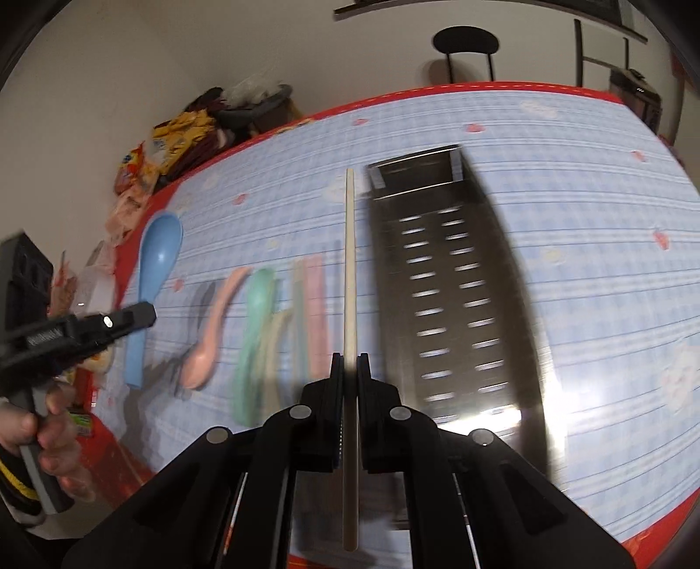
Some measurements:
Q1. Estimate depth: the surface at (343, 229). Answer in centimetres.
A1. The camera is 26.9 centimetres from the surface at (343, 229).

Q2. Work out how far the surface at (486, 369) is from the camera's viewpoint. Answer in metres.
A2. About 0.161 metres from the camera.

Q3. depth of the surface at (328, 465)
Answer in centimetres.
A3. It's roughly 6.7 centimetres from the lens.

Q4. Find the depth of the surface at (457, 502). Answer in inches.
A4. Approximately 1.7 inches.

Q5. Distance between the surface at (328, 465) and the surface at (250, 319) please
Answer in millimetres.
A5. Close to 215 millimetres.

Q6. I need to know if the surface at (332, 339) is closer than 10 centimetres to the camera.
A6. no

